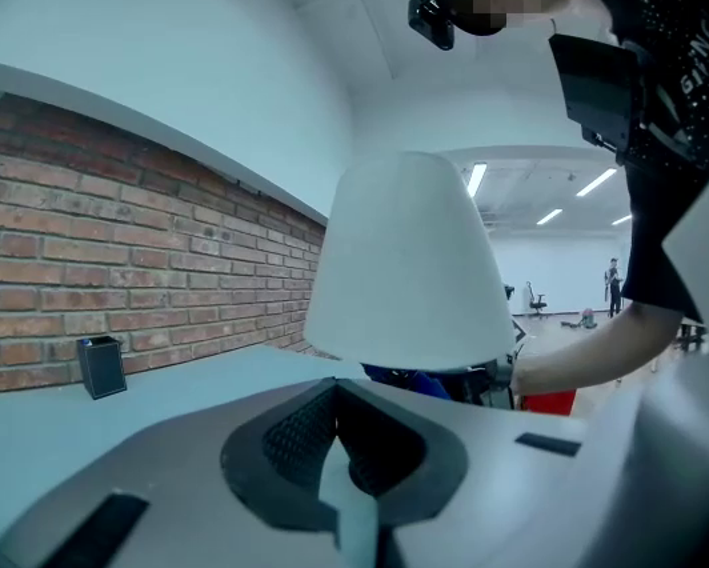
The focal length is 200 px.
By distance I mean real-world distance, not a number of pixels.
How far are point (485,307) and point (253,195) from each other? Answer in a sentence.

Between point (485,307) and point (253,195), the distance is 0.951 metres.

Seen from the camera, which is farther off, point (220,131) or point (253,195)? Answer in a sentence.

Between point (220,131) and point (253,195), the more distant from the lens is point (253,195).

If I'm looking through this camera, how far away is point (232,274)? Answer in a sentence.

The distance from the camera to point (232,274) is 0.703 metres.

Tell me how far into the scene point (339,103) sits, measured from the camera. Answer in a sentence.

Point (339,103) lies at roughly 1.393 metres from the camera.

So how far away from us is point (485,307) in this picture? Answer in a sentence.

In this image, the depth of point (485,307) is roughly 0.127 metres.

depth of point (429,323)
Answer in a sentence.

The camera depth at point (429,323) is 0.123 metres.

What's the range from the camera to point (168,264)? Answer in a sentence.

The distance from the camera to point (168,264) comes out to 0.467 metres.

